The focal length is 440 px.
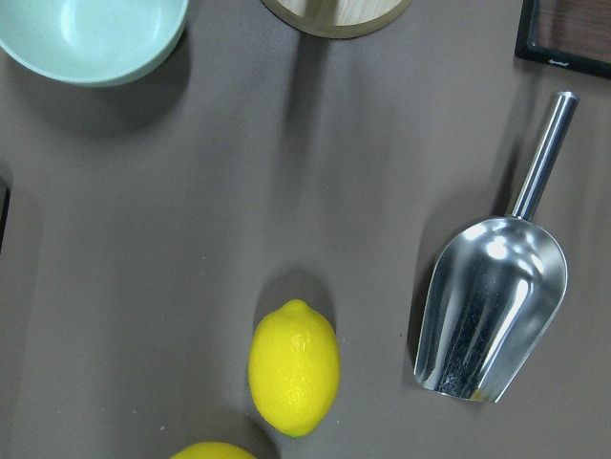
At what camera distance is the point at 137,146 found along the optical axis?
339mm

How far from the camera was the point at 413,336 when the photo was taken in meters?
0.353

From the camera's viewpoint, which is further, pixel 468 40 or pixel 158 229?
pixel 468 40

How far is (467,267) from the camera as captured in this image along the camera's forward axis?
32.6 centimetres

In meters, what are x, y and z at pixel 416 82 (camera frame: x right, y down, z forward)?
(0.089, -0.118, 0.358)

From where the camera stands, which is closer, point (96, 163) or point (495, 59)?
point (96, 163)

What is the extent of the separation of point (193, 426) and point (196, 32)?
30.5cm

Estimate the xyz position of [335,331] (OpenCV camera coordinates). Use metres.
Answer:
(0.023, 0.081, 0.348)

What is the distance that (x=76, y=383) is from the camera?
1.091 ft

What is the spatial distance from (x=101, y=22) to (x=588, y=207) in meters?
0.414

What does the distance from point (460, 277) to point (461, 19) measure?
0.211 meters

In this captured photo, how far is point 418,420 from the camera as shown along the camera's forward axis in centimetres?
35.2

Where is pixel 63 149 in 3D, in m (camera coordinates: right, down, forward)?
(-0.185, -0.060, 0.335)

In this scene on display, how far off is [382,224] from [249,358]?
14.5 centimetres

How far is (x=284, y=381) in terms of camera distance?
283 millimetres

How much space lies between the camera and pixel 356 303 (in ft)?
1.149

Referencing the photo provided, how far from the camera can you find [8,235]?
1.085ft

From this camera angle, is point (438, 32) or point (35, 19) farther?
point (438, 32)

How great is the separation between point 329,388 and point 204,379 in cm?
10.5

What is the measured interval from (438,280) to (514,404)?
0.436 ft

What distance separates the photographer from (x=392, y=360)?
1.152ft
